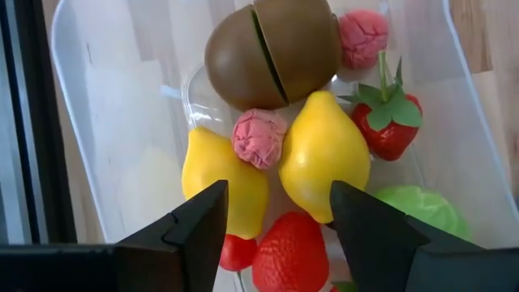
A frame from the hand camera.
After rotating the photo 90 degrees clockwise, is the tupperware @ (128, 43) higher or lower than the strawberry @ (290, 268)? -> Higher.
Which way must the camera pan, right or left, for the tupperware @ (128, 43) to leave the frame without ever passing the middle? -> Right.
